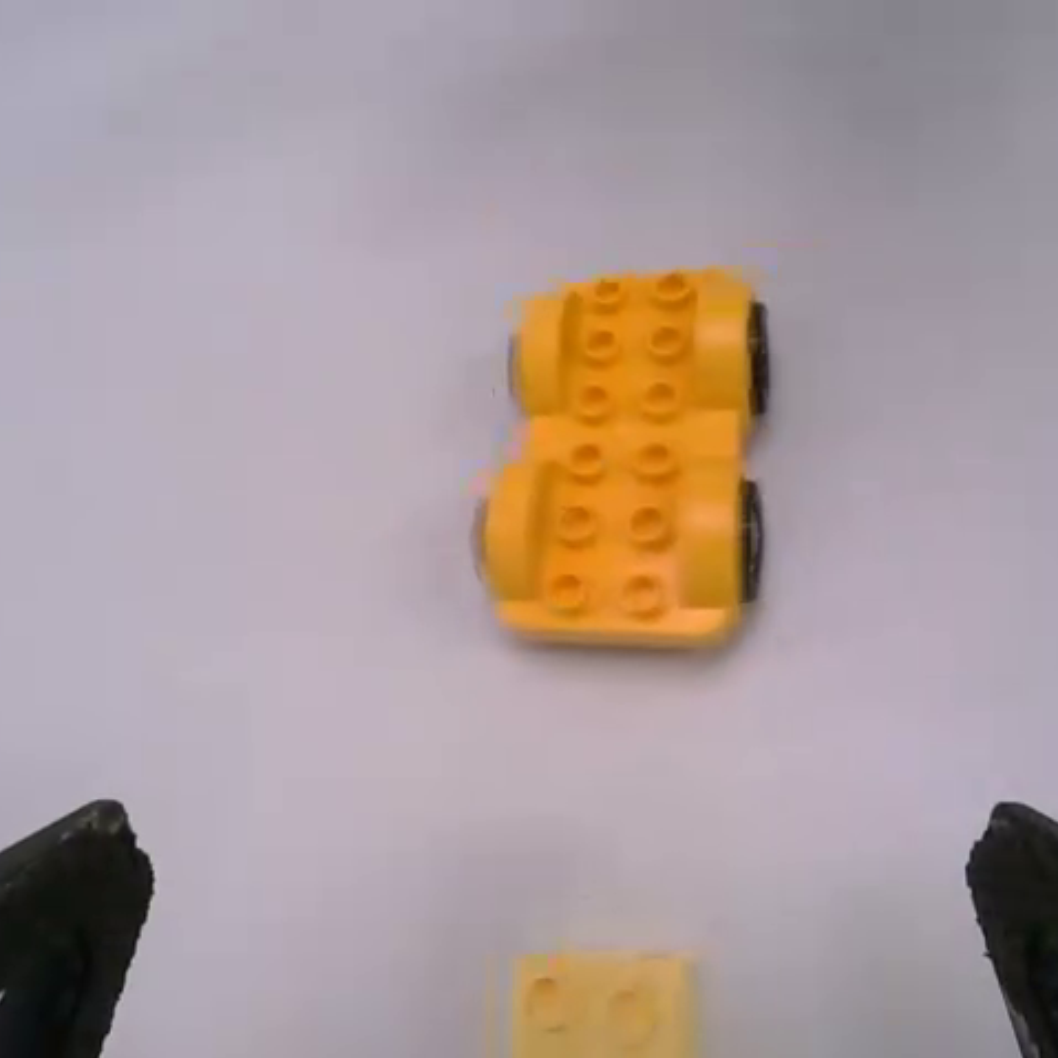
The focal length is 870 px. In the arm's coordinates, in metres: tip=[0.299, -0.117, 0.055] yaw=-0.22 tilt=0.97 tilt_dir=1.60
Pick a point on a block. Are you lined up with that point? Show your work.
Block: at (601, 1010)
Where the gripper would land if lowered vertically: (708, 908)
Error right in the image ≈ -0.016 m
Error up in the image ≈ -0.018 m
Image right, in the arm's axes = (cos(yaw), sin(yaw)) = (cos(-0.22), sin(-0.22)) = (0.976, -0.218)
Image up, in the arm's axes = (-sin(yaw), cos(yaw)) = (0.218, 0.976)
Move = error right × image right + error up × image up = -0.016 × (0.976, -0.218) + (-0.018) × (0.218, 0.976) = (-0.020, -0.014) m
New position = tip + move = (0.299, -0.117) + (-0.020, -0.014) = (0.279, -0.131) m
Distance to move = √((-0.020)² + (-0.014)²) = 0.024 m
Lined up (within 0.02 m)? 0.024 ≥ 0.02, so no
